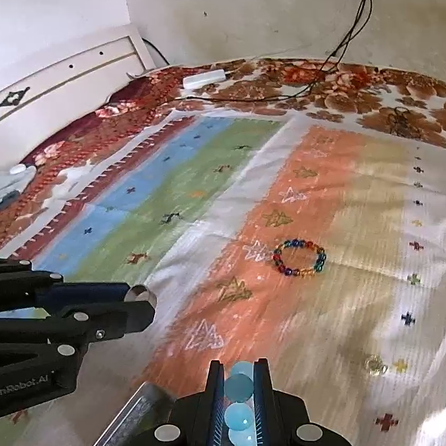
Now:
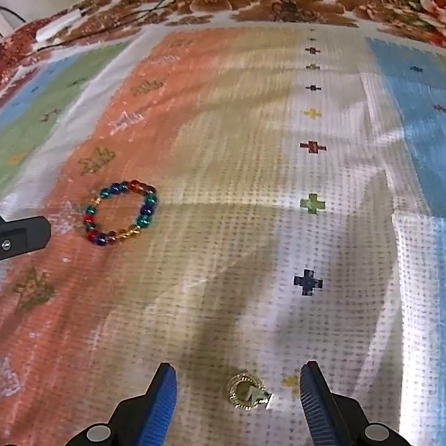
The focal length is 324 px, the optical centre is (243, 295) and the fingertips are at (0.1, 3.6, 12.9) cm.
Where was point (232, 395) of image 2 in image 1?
[366, 366]
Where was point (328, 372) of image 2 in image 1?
[415, 364]
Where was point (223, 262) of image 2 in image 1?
[365, 301]
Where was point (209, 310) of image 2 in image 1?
[356, 324]
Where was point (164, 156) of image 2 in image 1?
[327, 231]
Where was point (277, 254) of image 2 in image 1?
[394, 302]
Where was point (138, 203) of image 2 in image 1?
[312, 256]
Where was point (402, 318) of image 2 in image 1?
out of view
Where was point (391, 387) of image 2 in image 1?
[444, 379]
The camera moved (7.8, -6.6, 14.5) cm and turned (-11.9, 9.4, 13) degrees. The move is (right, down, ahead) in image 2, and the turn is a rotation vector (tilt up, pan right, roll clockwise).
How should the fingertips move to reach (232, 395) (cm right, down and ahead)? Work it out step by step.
Match in image 1: (366, 366)
Lens distortion: large, but it mostly cancels out here
Without the rotation = (366, 366) rotated by (11.9, -9.4, -13) degrees = (312, 275)
Shift in y = 275 - 395 = -120 px
Pixels from centre = 275 - 295 = -20 px
Depth = (focal length * move down - pixels from centre * move ahead) / shift = (324 * (-6.6) - (-20) * 14.5) / (-120) = (-2138.4 - (-290)) / (-120) = -1848.4 / (-120) = 15.4 cm
Right of the camera ≈ -0.6 cm
Down from the camera ≈ 4.9 cm
From the fingertips = (right, down, depth) - fingertips = (-0.6, 4.9, 15.4) - (0.1, 3.6, 12.9) = (-0.7, 1.3, 2.5) cm
Is that point where the fingertips would close? no
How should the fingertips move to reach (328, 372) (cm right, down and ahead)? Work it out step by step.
Match in image 1: (415, 364)
Lens distortion: large, but it mostly cancels out here
Without the rotation = (415, 364) rotated by (11.9, -9.4, -13) degrees = (353, 262)
Shift in y = 262 - 372 = -110 px
Pixels from centre = 262 - 295 = -33 px
Depth = (focal length * move down - pixels from centre * move ahead) / shift = (324 * (-6.6) - (-33) * 14.5) / (-110) = (-2138.4 - (-478.5)) / (-110) = -1659.9 / (-110) = 15.1 cm
Right of the camera ≈ 4.2 cm
Down from the camera ≈ 3.7 cm
From the fingertips = (right, down, depth) - fingertips = (4.2, 3.7, 15.1) - (0.1, 3.6, 12.9) = (4.1, 0.1, 2.2) cm
Is that point where the fingertips would close? no
